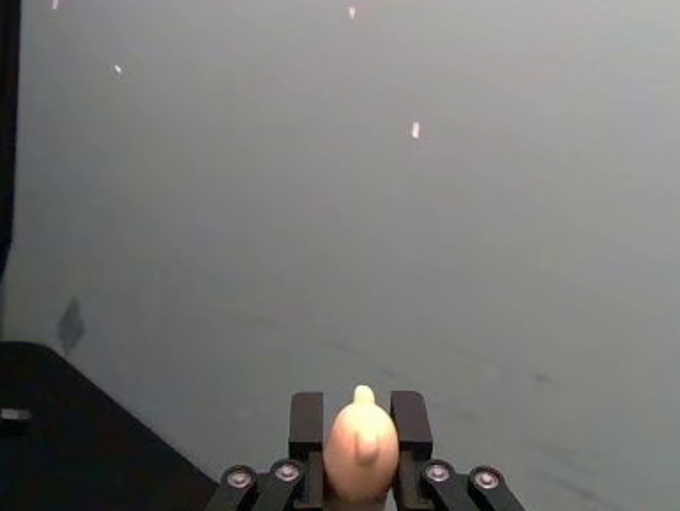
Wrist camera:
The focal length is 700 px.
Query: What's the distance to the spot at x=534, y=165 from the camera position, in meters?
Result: I'd estimate 0.442 m.
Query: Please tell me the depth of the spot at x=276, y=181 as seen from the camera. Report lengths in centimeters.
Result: The camera is 60.6 cm from the spot at x=276, y=181.
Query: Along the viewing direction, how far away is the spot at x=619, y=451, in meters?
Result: Roughly 0.421 m from the viewpoint.
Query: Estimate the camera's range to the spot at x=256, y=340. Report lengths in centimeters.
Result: 63.6 cm from the camera.
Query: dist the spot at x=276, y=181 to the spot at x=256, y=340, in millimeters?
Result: I'd say 145 mm.
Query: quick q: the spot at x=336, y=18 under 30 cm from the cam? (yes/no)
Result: no
